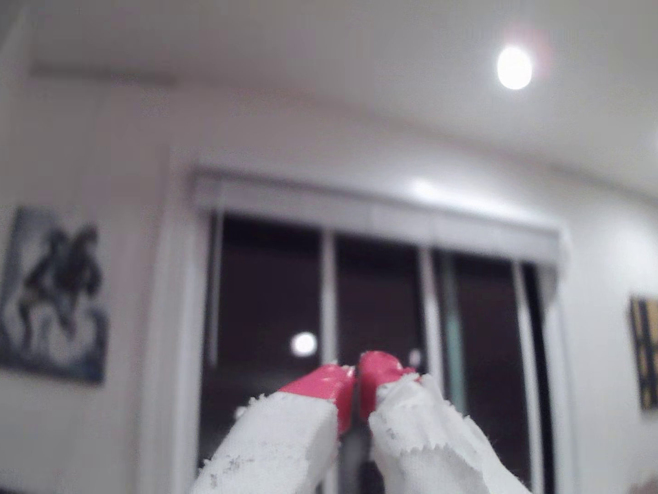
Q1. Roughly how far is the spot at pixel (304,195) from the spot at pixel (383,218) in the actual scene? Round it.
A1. It's about 21 cm.

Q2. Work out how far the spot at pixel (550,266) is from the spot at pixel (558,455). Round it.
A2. It comes to 58 cm.

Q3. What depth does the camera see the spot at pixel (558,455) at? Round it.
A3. Close to 137 cm.

